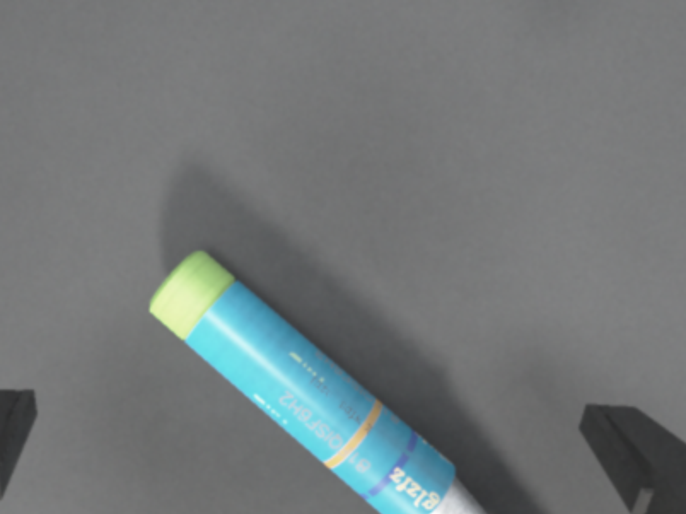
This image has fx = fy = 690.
Q1. Gripper needs to face the marker located at [340, 422]. What's the shift across and up/down?
A1. 0.9 centimeters right and 2.8 centimeters down.

Q2. How far are you from the spot at pixel [656, 224]? Measure from the fingertips.
A2. 9.1 centimeters, roughly.

Q3. need to line up on the spot at pixel [200, 14], how much each way
A3. 2.0 centimeters left and 4.3 centimeters up to line up with the spot at pixel [200, 14].

